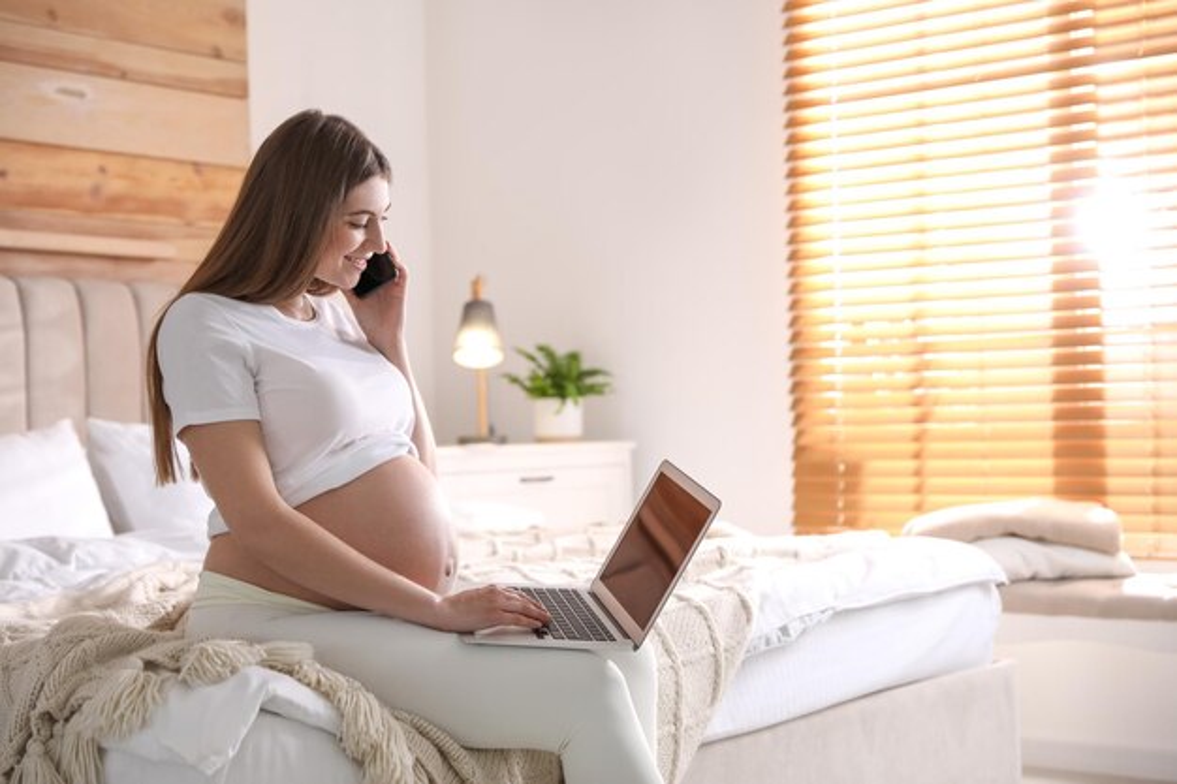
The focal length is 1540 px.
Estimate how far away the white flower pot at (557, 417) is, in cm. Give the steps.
Edges: (533, 420), (584, 420)
Actual span ≈ 16.6 cm
Span in pixels = 584 − 533 = 51 px
Depth = focal length × actual span ÷ span in pixels = 1540 × 16.6 ÷ 51 = 501.3 cm
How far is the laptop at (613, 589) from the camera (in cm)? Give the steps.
Edges: (473, 644), (688, 475)
Actual span ≈ 33.5 cm
Span in pixels = √((688 − 473)² + (644 − 475)²) = 273 px
Depth = focal length × actual span ÷ span in pixels = 1540 × 33.5 ÷ 273 = 189.0 cm
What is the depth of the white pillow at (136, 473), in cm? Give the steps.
Edges: (102, 499), (210, 500)
Actual span ≈ 25.7 cm
Span in pixels = √((210 − 102)² + (500 − 499)²) = 108 px
Depth = focal length × actual span ÷ span in pixels = 1540 × 25.7 ÷ 108 = 366.5 cm
